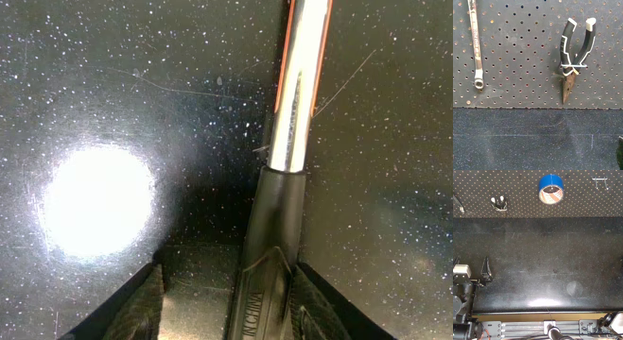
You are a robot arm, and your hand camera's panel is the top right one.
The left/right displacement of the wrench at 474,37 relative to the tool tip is 11.0 cm to the left.
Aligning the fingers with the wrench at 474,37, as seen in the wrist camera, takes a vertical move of 1.6 cm up.
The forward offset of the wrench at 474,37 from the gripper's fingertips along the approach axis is 22.4 cm.
